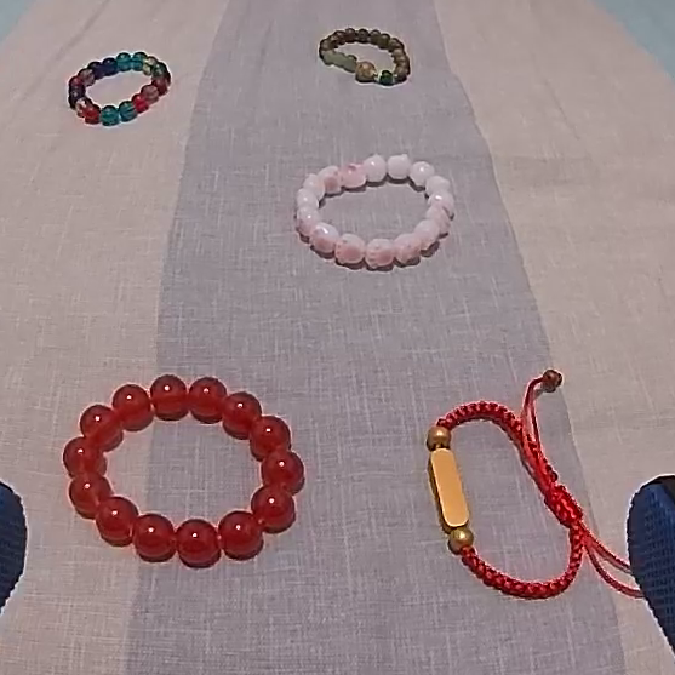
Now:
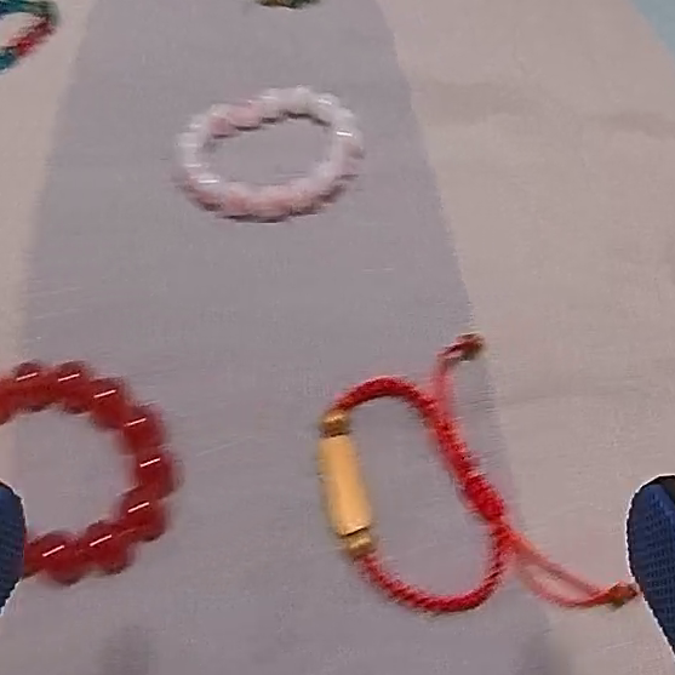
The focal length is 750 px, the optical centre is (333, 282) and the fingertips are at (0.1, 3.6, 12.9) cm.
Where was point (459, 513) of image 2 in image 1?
[543, 517]
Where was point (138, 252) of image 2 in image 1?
[262, 289]
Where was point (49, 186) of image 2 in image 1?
[176, 227]
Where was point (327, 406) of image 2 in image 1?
[432, 424]
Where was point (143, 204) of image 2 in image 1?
[264, 248]
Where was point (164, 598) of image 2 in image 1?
[290, 579]
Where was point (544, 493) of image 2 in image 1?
[612, 503]
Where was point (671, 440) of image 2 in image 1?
out of view
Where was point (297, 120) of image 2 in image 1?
[397, 184]
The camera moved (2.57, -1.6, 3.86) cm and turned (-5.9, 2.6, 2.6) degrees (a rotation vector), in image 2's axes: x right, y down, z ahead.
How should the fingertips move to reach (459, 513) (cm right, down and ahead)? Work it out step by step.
Same point in image 1: (543, 517)
Lens distortion: noticeable, but triangulation still works here
With the camera's turn undone = (543, 517) rotated by (5.9, -2.6, -2.6) degrees = (510, 424)
Shift in y = 424 − 513 = -89 px
Pixels from centre = 424 − 282 = 142 px
Depth = (focal length × move down − pixels from centre × move ahead) / shift = (750 × (-1.6) − 142 × 3.86) / (-89) = (-1200 − 548.12) / (-89) = -1748.12 / (-89) = 19.6 cm
Right of the camera ≈ 3.4 cm
Down from the camera ≈ 6.4 cm
Offset = (right, down, depth) − fingertips = (3.4, 6.4, 19.6) − (0.1, 3.6, 12.9) = (3.3, 2.8, 6.7) cm
Between the fingers? no
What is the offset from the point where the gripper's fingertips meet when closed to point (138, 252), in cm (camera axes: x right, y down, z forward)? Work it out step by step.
Same point in image 1: (262, 289)
Lens distortion: small
With the camera's turn undone = (262, 289) rotated by (5.9, -2.6, -2.6) degrees = (226, 215)
Shift in x = 226 − 138 = 88 px
Pixels from centre = 226 − 333 = -107 px
Depth = (focal length × move right − pixels from centre × move ahead) / shift = (750 × 2.57 − (-107) × 3.86) / 88 = (1927.5 − (-413.02)) / 88 = 2340.52 / 88 = 26.6 cm
Right of the camera ≈ -7.1 cm
Down from the camera ≈ -1.1 cm
Offset = (right, down, depth) − fingertips = (-7.1, -1.1, 26.6) − (0.1, 3.6, 12.9) = (-7.2, -4.7, 13.7) cm
Between the fingers? no
